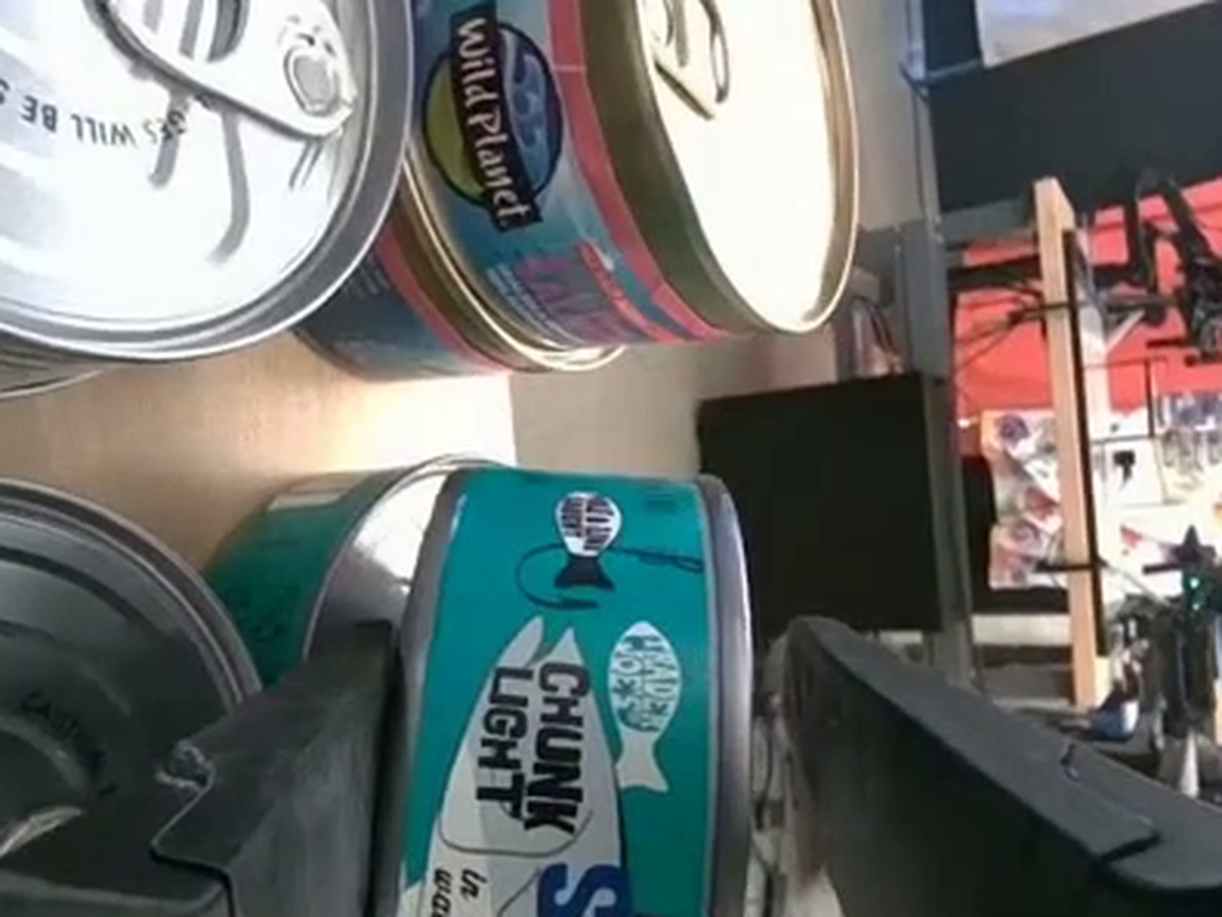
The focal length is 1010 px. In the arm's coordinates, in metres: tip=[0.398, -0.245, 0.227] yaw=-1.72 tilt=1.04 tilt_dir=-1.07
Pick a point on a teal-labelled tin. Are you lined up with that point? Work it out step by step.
Teal-labelled tin: pixel (556, 847)
Spot straight below the gripper: (294, 675)
Error right in the picture ≈ -0.017 m (as if seen from straight overhead; perspective puts the point's pixel right of the landing spot)
Error up in the picture ≈ -0.017 m
Picture right, in the arm's axes = (cos(yaw), sin(yaw)) = (cos(-1.72), sin(-1.72)) = (-0.149, -0.989)
Picture up, in the arm's axes = (-sin(yaw), cos(yaw)) = (0.989, -0.149)
Move = error right · picture right + error up · picture up = -0.017 · (-0.149, -0.989) + (-0.017) · (0.989, -0.149) = (-0.014, 0.019) m
Target = tip + move = (0.398, -0.245) + (-0.014, 0.019) = (0.384, -0.226) m
Distance to move = √((-0.014)² + 0.019²) = 0.024 m
Lined up (within 0.02 m)? 0.024 ≥ 0.02, so no
